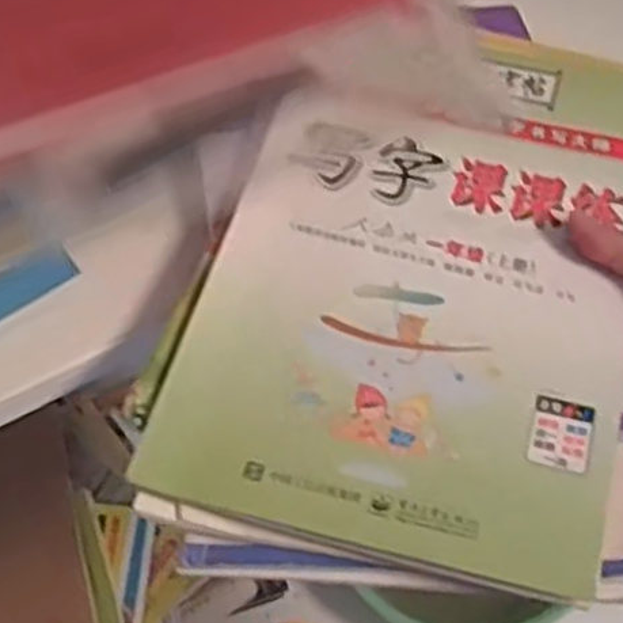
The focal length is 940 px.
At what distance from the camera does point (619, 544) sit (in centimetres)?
36.2

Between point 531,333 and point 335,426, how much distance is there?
0.095m

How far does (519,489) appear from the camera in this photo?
14.09 inches

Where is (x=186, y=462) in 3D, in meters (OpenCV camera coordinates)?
(-0.049, 0.059, 0.369)

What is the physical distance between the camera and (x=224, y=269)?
41.1 cm

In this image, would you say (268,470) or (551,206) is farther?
(551,206)

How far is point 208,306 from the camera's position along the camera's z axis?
1.324 ft

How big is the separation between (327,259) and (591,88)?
15.5 centimetres

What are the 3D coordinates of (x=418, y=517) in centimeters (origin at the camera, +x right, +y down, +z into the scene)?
(4.1, 7.9, 35.3)

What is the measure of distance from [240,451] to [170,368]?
48 mm

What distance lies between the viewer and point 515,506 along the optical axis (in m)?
0.354

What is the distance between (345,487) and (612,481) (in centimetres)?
10.8

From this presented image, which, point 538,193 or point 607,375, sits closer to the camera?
point 607,375

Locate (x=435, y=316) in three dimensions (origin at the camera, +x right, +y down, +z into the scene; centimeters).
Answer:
(5.4, 0.2, 40.3)

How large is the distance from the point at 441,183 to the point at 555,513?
16.4cm

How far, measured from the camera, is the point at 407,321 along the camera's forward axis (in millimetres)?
404

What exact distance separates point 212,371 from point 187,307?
3.6 centimetres

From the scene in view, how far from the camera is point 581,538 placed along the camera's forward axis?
1.146ft

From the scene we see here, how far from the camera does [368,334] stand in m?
0.403

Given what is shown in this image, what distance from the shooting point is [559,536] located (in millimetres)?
349
